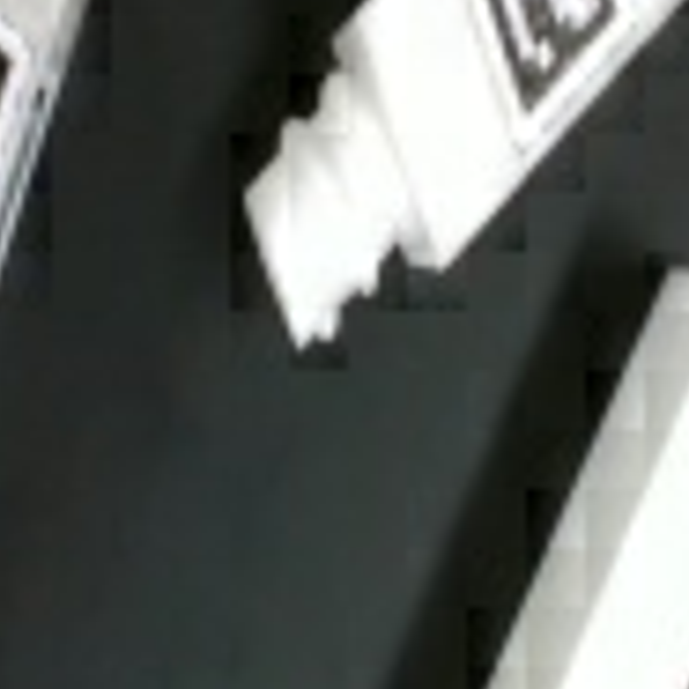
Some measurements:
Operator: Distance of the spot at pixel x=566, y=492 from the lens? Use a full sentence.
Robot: The camera's distance to the spot at pixel x=566, y=492 comes out to 9.9 inches.
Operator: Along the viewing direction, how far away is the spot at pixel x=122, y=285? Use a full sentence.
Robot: Relative to the camera, the spot at pixel x=122, y=285 sits at a depth of 9.3 inches.
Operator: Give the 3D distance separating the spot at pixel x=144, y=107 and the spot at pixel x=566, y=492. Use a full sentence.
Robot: The segment joining the spot at pixel x=144, y=107 and the spot at pixel x=566, y=492 has a length of 3.9 inches.
